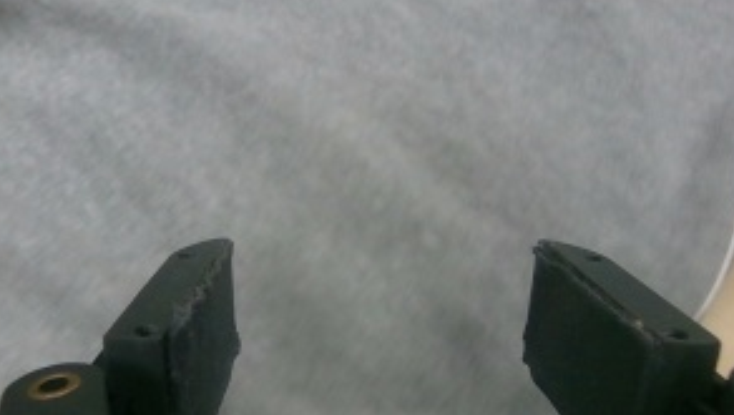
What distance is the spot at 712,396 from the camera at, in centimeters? about 6.7 cm
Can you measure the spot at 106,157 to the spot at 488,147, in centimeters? about 10.9 cm
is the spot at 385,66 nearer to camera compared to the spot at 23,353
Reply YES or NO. NO
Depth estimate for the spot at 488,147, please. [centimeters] about 16.0 cm
